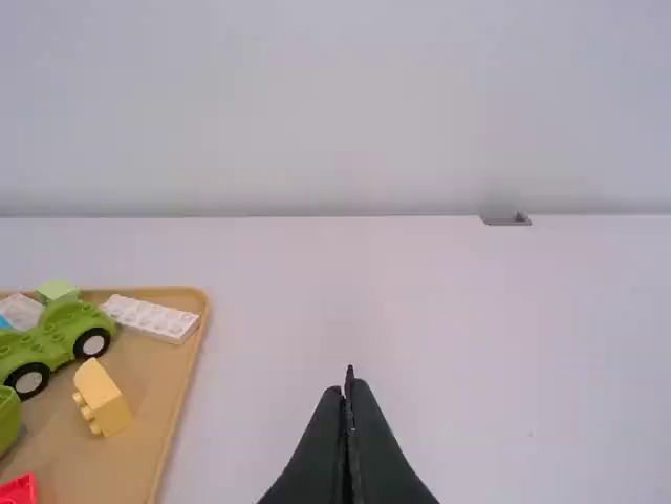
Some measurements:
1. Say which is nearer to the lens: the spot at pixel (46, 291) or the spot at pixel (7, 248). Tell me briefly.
The spot at pixel (46, 291), it seems.
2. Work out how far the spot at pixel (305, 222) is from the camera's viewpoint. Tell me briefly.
Looks like 55.1 centimetres.
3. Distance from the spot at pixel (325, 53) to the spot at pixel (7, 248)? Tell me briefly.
My estimate is 44.7 centimetres.
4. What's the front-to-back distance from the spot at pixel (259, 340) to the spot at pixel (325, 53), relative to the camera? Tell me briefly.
Looks like 12.1 centimetres.
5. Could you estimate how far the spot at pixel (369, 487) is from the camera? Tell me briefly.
The camera is 5.5 centimetres from the spot at pixel (369, 487).
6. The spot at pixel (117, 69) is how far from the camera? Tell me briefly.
About 48.4 centimetres from the camera.
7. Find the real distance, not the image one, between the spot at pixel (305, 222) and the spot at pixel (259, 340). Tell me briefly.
Close to 22.3 centimetres.
